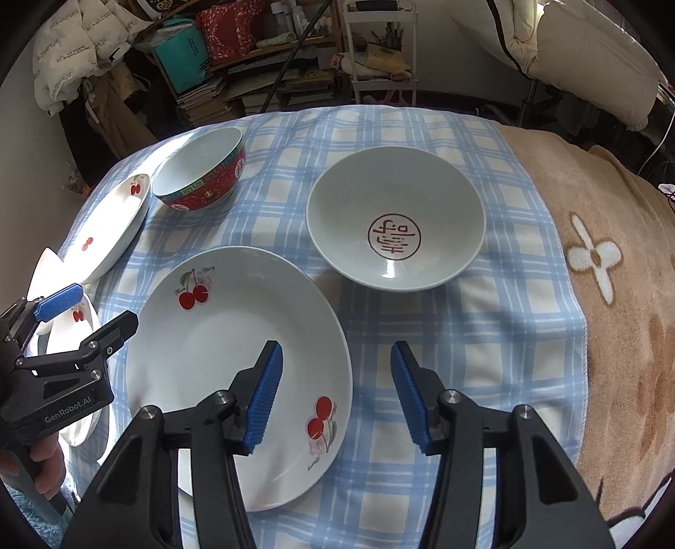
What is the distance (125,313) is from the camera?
137 mm

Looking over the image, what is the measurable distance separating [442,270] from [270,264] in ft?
0.368

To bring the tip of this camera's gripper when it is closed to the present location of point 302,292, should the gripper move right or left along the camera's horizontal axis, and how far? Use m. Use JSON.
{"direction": "left", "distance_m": 0.022}

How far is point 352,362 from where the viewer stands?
0.163m

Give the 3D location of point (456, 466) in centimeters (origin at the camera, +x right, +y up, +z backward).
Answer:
(2.8, -4.3, -4.4)

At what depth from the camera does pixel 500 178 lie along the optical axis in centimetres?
20.8

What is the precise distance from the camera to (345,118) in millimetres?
292

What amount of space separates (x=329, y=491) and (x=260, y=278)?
15.5 cm

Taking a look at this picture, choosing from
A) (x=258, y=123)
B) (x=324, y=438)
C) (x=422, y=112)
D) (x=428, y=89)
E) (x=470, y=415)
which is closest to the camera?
(x=470, y=415)

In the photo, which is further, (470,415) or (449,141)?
(449,141)

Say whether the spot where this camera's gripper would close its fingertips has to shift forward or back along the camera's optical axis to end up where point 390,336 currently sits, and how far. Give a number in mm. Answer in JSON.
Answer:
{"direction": "forward", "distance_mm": 37}

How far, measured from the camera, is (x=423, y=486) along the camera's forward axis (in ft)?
0.388

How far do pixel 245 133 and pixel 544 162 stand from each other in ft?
1.321

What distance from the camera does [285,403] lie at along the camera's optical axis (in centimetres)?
15.8

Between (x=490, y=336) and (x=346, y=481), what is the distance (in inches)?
5.28

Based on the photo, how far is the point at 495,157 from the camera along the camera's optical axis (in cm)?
22.7

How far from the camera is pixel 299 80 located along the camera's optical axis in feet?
2.439

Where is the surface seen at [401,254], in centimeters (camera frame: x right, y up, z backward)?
(4.8, 1.9, -18.7)

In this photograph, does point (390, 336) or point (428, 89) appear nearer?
point (390, 336)

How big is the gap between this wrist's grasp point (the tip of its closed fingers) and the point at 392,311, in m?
0.060

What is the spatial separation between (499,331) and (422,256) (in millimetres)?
78

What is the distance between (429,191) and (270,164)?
0.170m

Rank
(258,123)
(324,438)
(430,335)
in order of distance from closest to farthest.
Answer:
(324,438) → (430,335) → (258,123)

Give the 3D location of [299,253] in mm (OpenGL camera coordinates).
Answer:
(-30, 21, -205)

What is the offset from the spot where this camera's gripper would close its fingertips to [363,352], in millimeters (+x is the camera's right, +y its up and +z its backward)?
(16, -10, -36)

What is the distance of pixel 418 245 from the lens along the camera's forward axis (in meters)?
0.187
